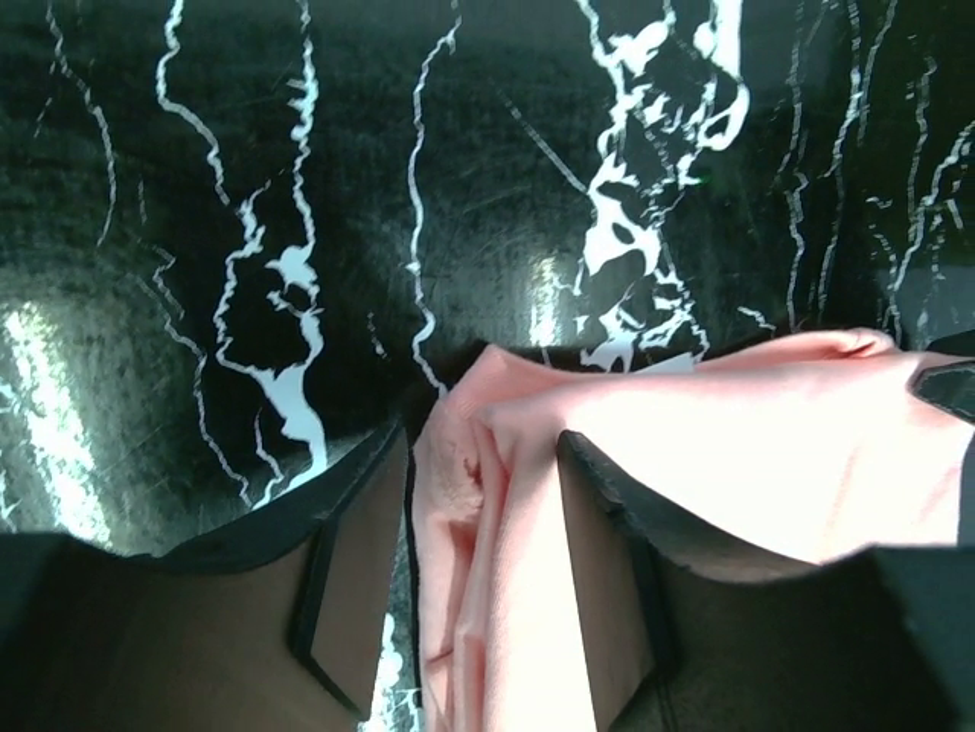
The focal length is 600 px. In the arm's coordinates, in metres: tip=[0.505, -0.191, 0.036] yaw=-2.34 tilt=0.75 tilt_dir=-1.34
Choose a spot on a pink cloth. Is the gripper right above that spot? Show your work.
Pink cloth: at (794, 441)
Going straight down, the gripper lands at: (461, 432)
Error right in the image: about 0.125 m
Error up in the image: about -0.020 m
Image right, in the arm's axes = (cos(yaw), sin(yaw)) = (cos(-2.34), sin(-2.34)) = (-0.696, -0.718)
Image up, in the arm's axes = (-sin(yaw), cos(yaw)) = (0.718, -0.696)
Move = error right * image right + error up * image up = 0.125 * (-0.696, -0.718) + (-0.020) * (0.718, -0.696) = (-0.101, -0.076) m
New position = tip + move = (0.505, -0.191) + (-0.101, -0.076) = (0.404, -0.267) m
Length of the move = sqrt((-0.101)^2 + (-0.076)^2) = 0.126 m
Lined up (within 0.02 m)? 0.126 >= 0.02, so no
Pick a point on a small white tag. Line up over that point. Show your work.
Small white tag: at (681, 365)
Going straight down, the gripper lands at: (461, 432)
Error right in the image: about 0.084 m
Error up in the image: about 0.009 m
Image right, in the arm's axes = (cos(yaw), sin(yaw)) = (cos(-2.34), sin(-2.34)) = (-0.696, -0.718)
Image up, in the arm's axes = (-sin(yaw), cos(yaw)) = (0.718, -0.696)
Move = error right * image right + error up * image up = 0.084 * (-0.696, -0.718) + 0.009 * (0.718, -0.696) = (-0.052, -0.067) m
New position = tip + move = (0.505, -0.191) + (-0.052, -0.067) = (0.453, -0.258) m
Length of the move = sqrt((-0.052)^2 + (-0.067)^2) = 0.085 m
Lined up before moving (within 0.02 m)? 0.085 >= 0.02, so no
